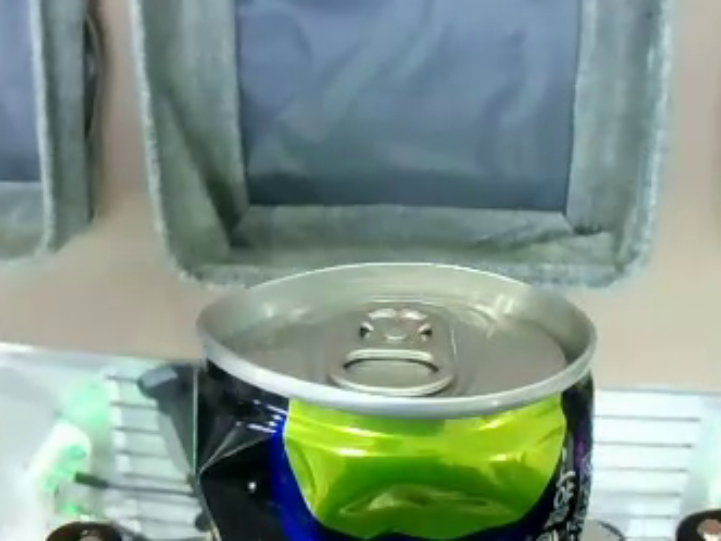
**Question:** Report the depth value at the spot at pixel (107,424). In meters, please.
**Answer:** approx. 0.773m

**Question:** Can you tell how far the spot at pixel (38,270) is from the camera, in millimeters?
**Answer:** approx. 567mm

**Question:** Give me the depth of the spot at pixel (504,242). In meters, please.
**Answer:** approx. 0.494m

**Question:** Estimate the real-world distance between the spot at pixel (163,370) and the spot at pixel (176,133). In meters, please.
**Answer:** approx. 0.346m

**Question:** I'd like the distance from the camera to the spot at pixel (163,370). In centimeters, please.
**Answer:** approx. 74.3cm

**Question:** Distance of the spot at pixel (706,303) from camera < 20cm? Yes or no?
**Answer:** no

